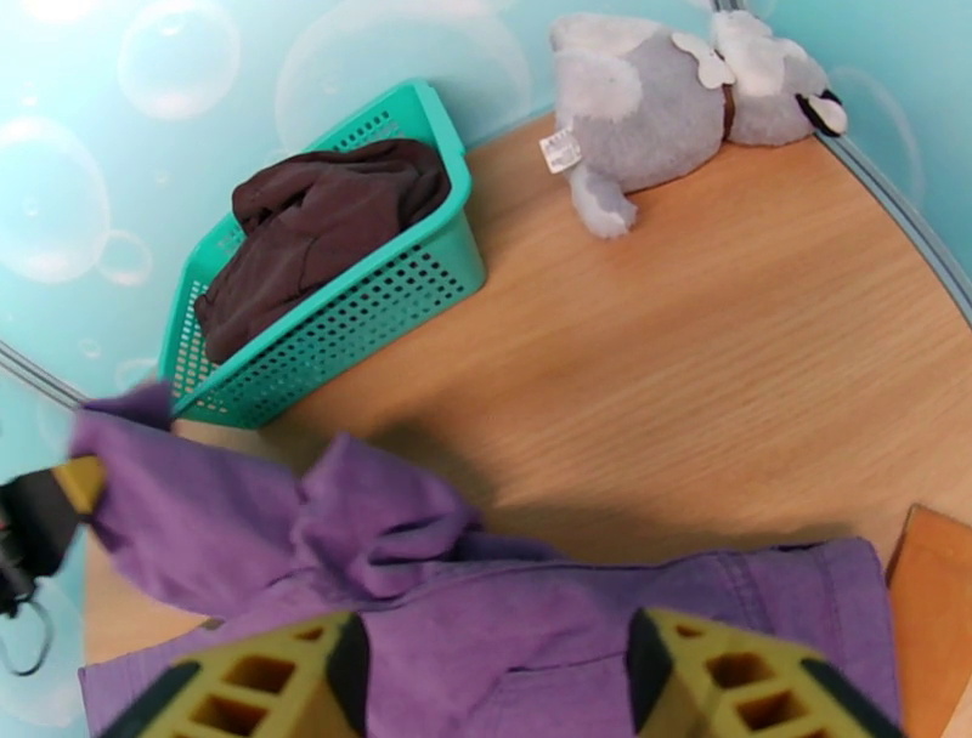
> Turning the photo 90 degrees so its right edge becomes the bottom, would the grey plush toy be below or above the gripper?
below
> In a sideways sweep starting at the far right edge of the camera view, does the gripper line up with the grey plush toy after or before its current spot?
before
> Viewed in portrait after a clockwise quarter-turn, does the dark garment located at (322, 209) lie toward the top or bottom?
top
